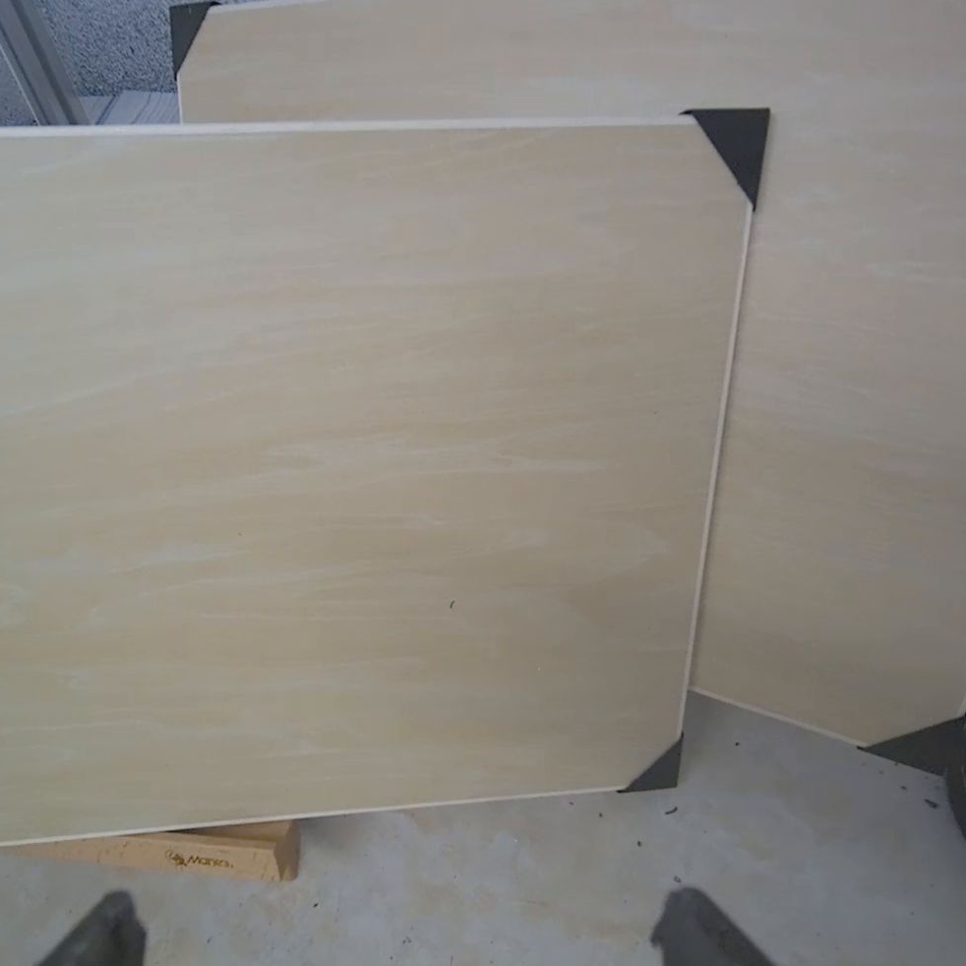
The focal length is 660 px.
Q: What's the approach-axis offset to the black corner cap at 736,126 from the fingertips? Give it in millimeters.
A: 204 mm
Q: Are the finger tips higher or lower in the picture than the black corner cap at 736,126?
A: lower
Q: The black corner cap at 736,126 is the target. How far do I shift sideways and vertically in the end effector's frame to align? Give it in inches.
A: 4.5 in right, then 3.9 in up
